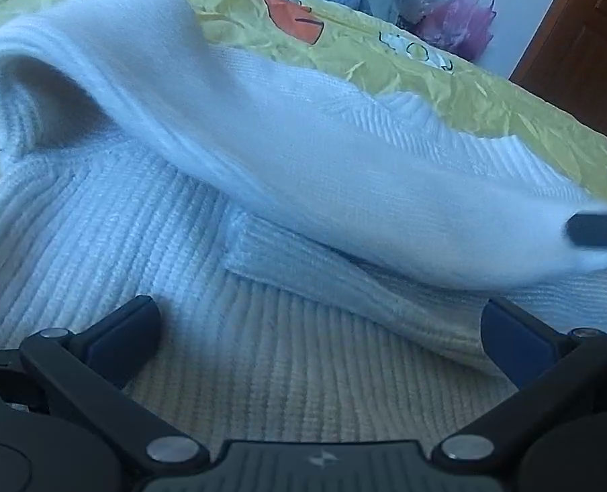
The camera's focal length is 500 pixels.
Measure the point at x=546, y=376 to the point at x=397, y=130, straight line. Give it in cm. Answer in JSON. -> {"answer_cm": 25.9}
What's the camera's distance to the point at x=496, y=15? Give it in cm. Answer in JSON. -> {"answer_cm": 193.8}
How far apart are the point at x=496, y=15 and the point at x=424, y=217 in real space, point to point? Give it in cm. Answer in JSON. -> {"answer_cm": 214.5}
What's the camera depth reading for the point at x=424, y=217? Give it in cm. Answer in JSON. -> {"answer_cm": 20.8}
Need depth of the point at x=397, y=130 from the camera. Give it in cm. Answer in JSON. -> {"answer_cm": 31.9}
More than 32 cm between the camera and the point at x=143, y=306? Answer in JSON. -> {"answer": false}
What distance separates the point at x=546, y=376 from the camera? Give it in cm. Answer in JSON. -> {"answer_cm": 8.0}
